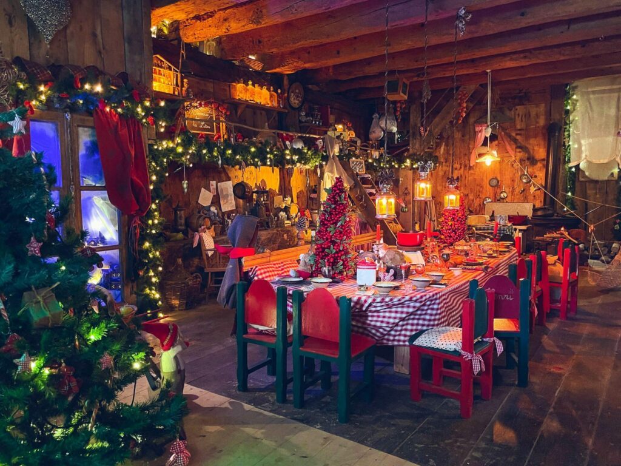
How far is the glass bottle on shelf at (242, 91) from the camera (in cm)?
703.9
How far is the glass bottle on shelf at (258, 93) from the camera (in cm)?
731.2
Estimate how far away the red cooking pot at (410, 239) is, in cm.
484.8
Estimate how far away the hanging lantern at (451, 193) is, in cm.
485.9
